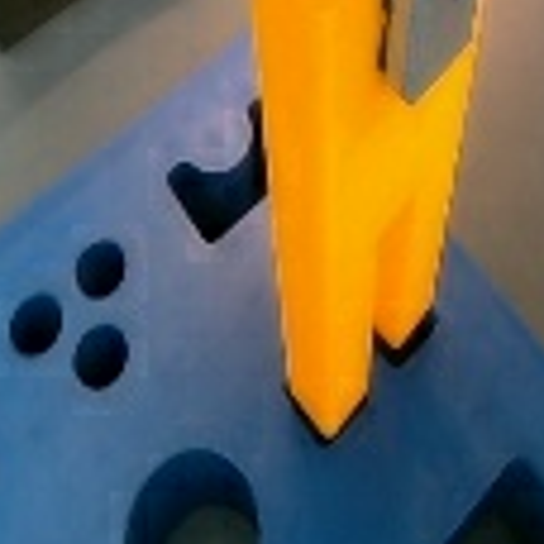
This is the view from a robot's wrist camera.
what depth is the spot at (x=202, y=16) at
(Unit: centimeters) Number only. 39.2
The spot at (x=202, y=16) and the spot at (x=365, y=403): distance? (Unit: centimeters) Number only. 20.3
How far is it from the spot at (x=532, y=264) over to the spot at (x=64, y=470)? (Unit: centimeters) Number only. 20.3
Is the distance from the camera to the spot at (x=355, y=431) greater than the distance to the spot at (x=236, y=97)? no
Compared with the spot at (x=64, y=470), is the spot at (x=532, y=264) farther from the camera? yes
Which lies at the greater depth: the spot at (x=212, y=236) or the spot at (x=365, y=403)? spot at (x=212, y=236)
